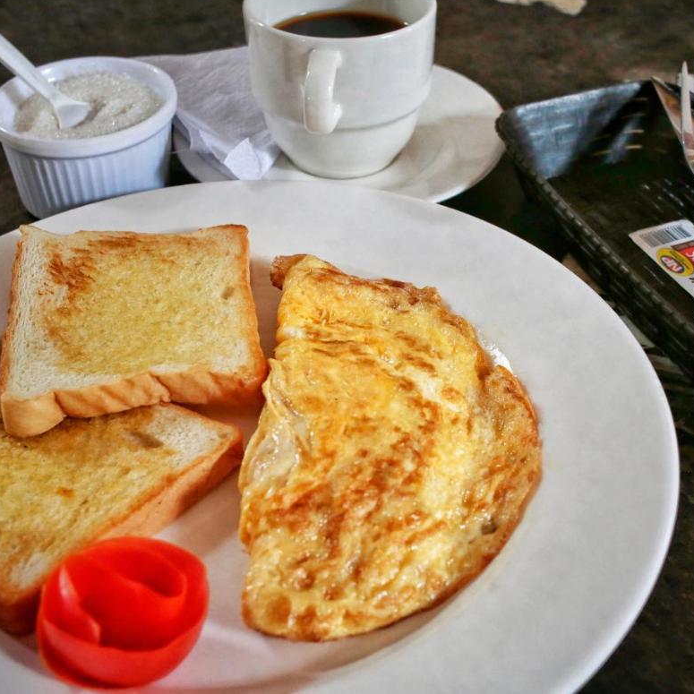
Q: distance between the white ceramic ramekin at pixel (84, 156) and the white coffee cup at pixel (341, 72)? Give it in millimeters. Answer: 107 millimetres
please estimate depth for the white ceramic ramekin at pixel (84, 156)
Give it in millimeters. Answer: 516 millimetres
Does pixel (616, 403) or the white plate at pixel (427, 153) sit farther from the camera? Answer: the white plate at pixel (427, 153)
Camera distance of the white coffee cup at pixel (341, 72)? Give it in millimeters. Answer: 515 millimetres
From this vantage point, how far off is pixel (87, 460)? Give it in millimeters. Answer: 435 millimetres
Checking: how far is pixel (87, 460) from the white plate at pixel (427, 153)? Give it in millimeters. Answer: 214 millimetres
